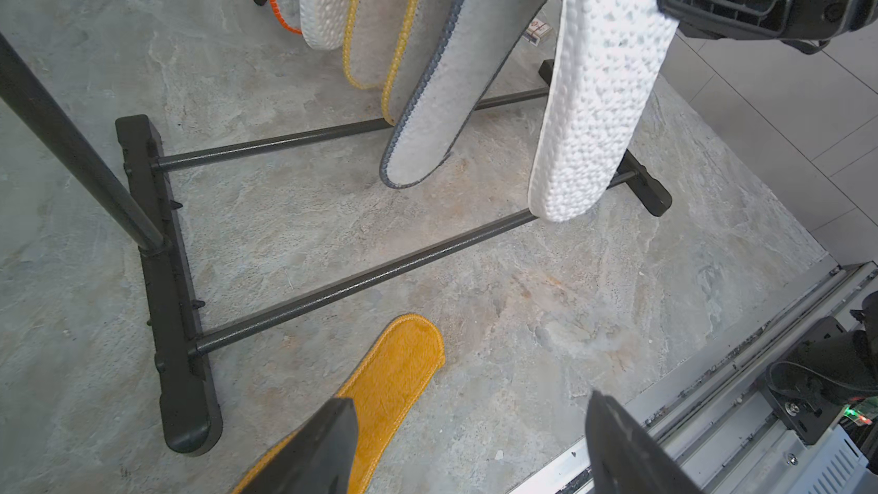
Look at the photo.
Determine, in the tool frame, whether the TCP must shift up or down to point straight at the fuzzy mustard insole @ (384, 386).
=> down
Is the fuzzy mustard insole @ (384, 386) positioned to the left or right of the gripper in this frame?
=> left
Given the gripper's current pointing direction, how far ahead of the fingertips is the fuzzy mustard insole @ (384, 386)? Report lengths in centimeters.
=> about 14 cm
